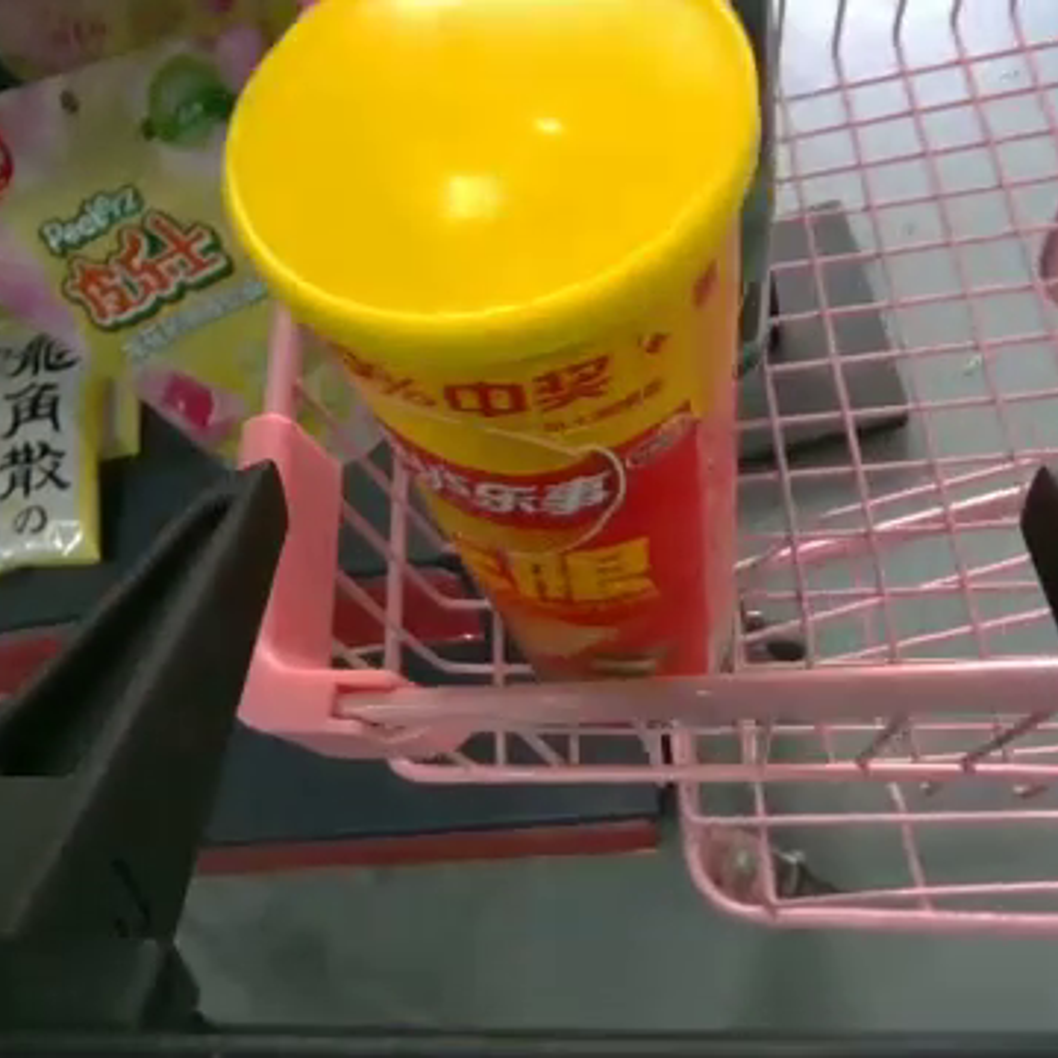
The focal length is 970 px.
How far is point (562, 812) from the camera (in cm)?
78.6
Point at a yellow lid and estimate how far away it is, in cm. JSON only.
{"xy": [492, 148], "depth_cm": 11.3}
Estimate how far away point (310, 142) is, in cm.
11.9
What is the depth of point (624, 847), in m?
0.788
